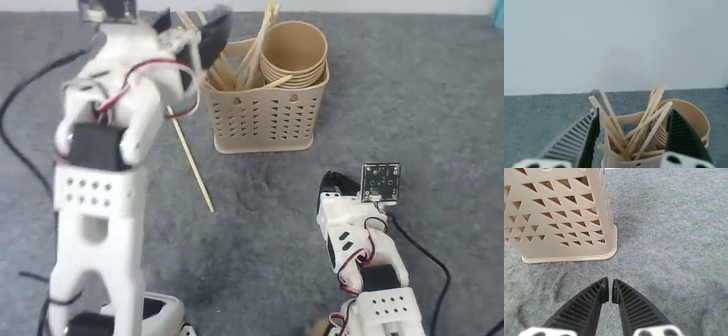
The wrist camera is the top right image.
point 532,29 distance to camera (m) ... 0.35
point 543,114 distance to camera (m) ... 0.42
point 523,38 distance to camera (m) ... 0.36
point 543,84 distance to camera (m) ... 0.46
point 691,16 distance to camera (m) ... 0.36
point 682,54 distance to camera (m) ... 0.44
